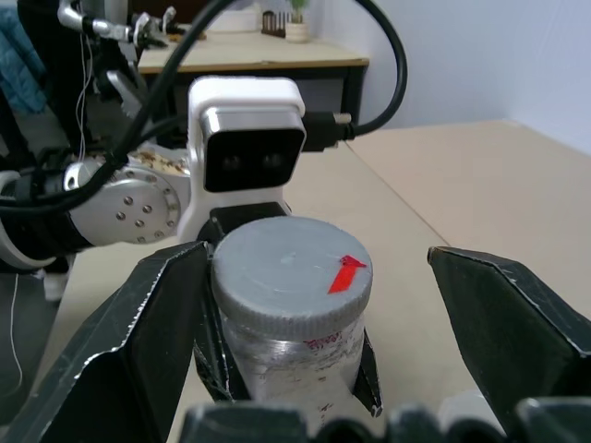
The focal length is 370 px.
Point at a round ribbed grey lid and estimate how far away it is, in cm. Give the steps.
Position in the image: (275, 268)
Edge pixels: (211, 278), (371, 278)
Size in the image = 371 - 211 = 160 px
True size: about 4.3 cm
Distance = focal length * true size / size in the image = 370 * 4.3 / 160 = 9.9 cm
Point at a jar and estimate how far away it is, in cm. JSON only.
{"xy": [290, 311], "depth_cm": 8.8}
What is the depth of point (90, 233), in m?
0.23
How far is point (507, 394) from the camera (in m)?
0.07
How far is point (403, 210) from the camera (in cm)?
48.3
